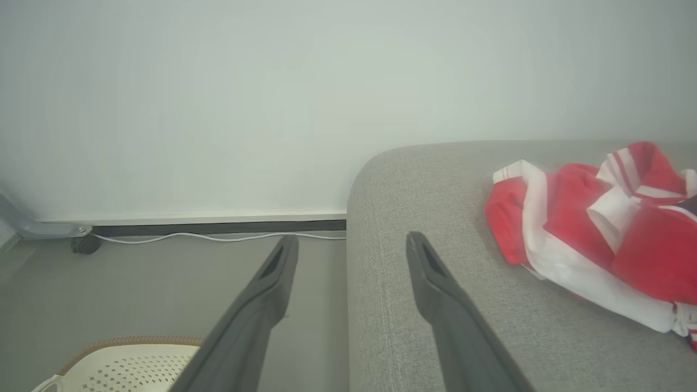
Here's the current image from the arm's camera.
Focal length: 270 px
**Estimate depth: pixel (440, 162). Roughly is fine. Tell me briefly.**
Measured from the camera, pixel (440, 162) is 16 inches away.

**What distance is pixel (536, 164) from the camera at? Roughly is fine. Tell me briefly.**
The distance from the camera to pixel (536, 164) is 14 inches.

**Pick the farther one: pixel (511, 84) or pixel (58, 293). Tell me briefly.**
Of the two, pixel (511, 84) and pixel (58, 293), the farther is pixel (58, 293).

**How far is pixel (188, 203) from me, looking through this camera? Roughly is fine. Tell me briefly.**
The distance between the lens and pixel (188, 203) is 29 inches.

